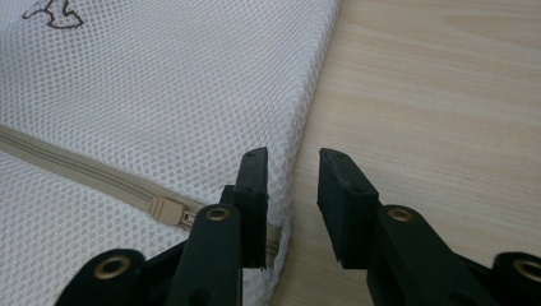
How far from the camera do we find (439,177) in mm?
127

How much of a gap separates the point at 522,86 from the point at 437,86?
0.040 m

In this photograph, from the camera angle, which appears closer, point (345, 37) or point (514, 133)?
point (514, 133)

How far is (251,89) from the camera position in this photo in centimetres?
15.4

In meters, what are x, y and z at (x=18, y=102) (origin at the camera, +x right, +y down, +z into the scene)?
(-0.153, -0.031, 0.167)

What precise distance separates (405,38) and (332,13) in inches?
1.79

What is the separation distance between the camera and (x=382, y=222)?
67 millimetres

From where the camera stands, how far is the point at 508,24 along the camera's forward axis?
156 millimetres

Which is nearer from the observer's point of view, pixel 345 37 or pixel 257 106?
pixel 257 106

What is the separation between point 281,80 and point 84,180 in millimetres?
112

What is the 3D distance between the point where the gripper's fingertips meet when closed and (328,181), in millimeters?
26

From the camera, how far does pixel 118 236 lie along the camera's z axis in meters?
0.115

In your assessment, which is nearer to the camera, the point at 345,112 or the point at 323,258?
the point at 323,258

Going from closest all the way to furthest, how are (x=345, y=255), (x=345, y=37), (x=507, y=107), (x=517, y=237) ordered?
(x=345, y=255) → (x=517, y=237) → (x=507, y=107) → (x=345, y=37)

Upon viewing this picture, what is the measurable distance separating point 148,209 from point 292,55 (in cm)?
11.2

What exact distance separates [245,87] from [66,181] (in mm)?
104

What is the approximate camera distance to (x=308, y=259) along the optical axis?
0.120m

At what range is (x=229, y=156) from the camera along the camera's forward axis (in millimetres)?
130

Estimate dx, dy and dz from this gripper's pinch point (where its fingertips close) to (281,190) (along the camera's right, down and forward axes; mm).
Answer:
(-4, 7, 2)

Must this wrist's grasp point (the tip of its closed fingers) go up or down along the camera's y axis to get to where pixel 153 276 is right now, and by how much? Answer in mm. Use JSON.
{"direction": "down", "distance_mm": 20}

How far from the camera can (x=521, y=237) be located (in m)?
0.113

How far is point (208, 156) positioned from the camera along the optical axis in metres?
0.132

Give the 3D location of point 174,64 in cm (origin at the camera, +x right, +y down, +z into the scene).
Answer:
(-5.9, -5.5, 17.0)

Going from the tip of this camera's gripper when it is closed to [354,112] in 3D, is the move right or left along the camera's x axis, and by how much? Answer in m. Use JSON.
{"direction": "right", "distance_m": 0.036}

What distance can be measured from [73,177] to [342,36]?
169 mm

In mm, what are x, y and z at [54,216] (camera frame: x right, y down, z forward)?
(-99, 29, 127)

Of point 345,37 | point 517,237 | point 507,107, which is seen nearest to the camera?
point 517,237
